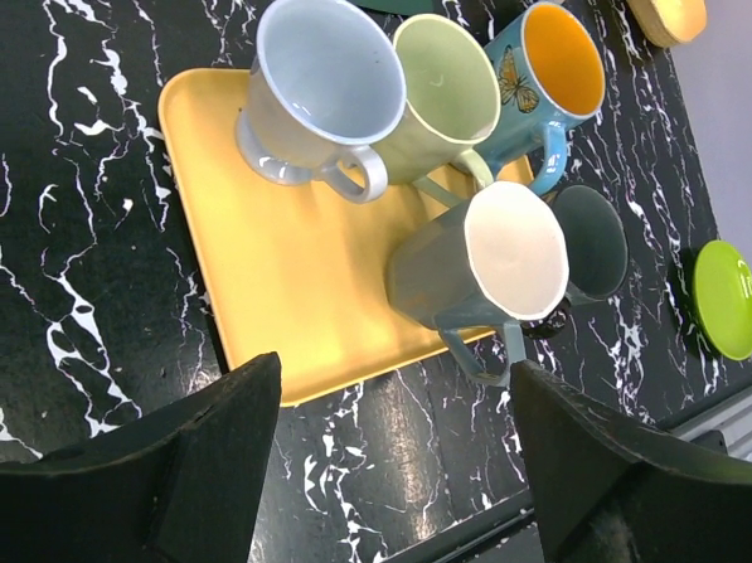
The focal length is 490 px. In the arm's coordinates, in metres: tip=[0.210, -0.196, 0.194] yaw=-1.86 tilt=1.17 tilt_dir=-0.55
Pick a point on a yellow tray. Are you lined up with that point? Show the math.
Yellow tray: at (292, 257)
Where the gripper would land, going straight down: (244, 393)
Error right in the picture ~ 0.024 m
Error up in the picture ~ 0.092 m
Picture right, in the arm's axes = (cos(yaw), sin(yaw)) = (cos(-1.86), sin(-1.86)) = (-0.285, -0.958)
Picture up, in the arm's axes = (-sin(yaw), cos(yaw)) = (0.958, -0.285)
Move = error right * picture right + error up * picture up = 0.024 * (-0.285, -0.958) + 0.092 * (0.958, -0.285) = (0.081, -0.049) m
Target = tip + move = (0.210, -0.196) + (0.081, -0.049) = (0.291, -0.245) m
Length of the move = sqrt(0.081**2 + (-0.049)**2) = 0.095 m
Lined up (within 0.02 m)? 0.095 >= 0.02, so no
